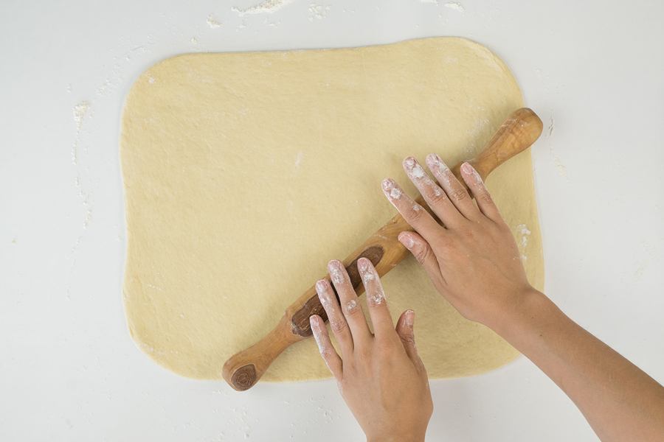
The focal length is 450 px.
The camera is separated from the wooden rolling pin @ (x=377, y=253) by 41.0 cm.
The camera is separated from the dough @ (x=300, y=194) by 45.7 cm.
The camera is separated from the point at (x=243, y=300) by 45.4 cm.
